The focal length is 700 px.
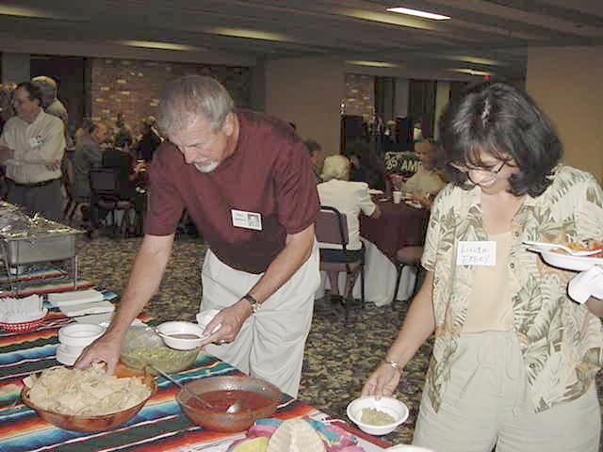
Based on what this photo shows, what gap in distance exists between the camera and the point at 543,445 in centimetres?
125

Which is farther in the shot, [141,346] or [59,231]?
[59,231]

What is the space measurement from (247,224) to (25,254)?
3.05 ft

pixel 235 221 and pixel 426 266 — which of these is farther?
pixel 235 221

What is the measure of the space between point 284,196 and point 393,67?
13091 millimetres

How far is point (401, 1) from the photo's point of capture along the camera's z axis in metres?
5.27

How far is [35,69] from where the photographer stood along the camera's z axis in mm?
10648

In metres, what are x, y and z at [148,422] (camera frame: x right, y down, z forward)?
(-0.27, 0.35, 1.26)

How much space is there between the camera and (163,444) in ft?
3.86

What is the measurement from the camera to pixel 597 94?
7.68 m

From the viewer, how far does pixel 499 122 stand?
1.11 m

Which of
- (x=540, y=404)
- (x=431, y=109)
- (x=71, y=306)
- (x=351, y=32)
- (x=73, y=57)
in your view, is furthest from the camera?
(x=431, y=109)

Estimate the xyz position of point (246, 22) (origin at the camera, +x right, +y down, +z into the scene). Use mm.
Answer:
(-545, -2017, 6953)

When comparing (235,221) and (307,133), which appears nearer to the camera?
(235,221)

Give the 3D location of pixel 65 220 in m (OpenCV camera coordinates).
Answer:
(-2.44, -0.05, 7.28)

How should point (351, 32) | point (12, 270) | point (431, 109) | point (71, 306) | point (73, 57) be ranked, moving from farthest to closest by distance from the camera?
1. point (431, 109)
2. point (73, 57)
3. point (351, 32)
4. point (12, 270)
5. point (71, 306)

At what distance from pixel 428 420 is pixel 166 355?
55 cm

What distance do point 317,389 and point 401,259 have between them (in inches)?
59.0

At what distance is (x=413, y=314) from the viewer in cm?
142

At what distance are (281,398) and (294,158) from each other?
2.13 ft

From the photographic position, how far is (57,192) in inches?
182

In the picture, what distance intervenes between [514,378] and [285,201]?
715 mm

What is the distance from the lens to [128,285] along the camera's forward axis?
1.70 meters
